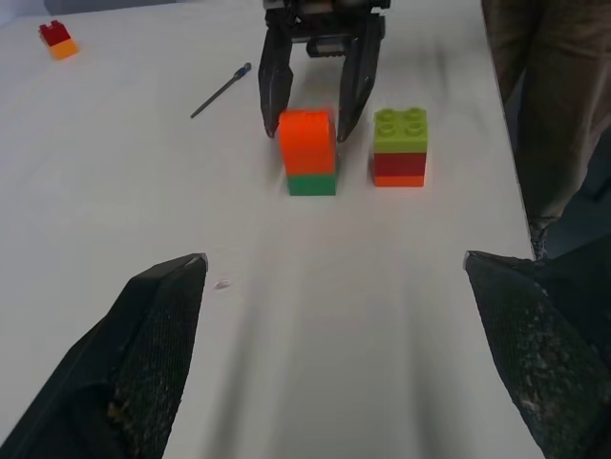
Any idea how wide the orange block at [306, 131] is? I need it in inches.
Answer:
About 1.3 inches across.
